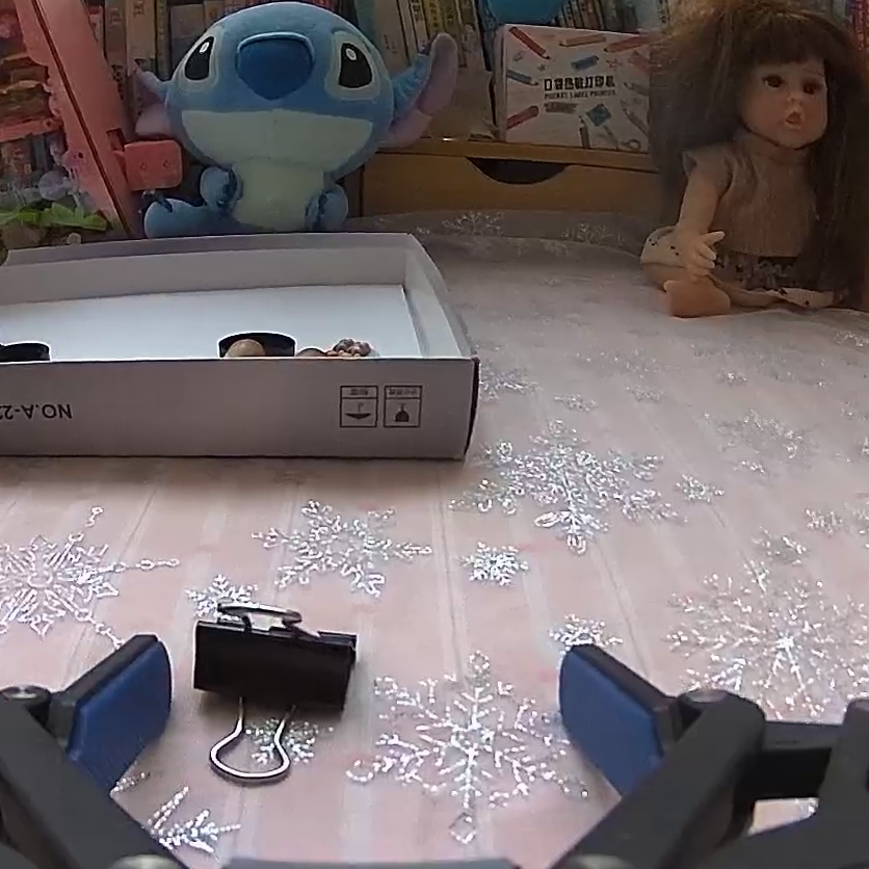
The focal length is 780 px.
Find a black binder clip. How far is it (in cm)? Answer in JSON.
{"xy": [286, 666], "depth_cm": 15.3}
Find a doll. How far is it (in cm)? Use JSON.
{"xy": [771, 140], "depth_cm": 43.7}
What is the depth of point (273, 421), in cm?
24.8
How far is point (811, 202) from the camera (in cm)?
44.9
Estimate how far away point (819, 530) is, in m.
0.216
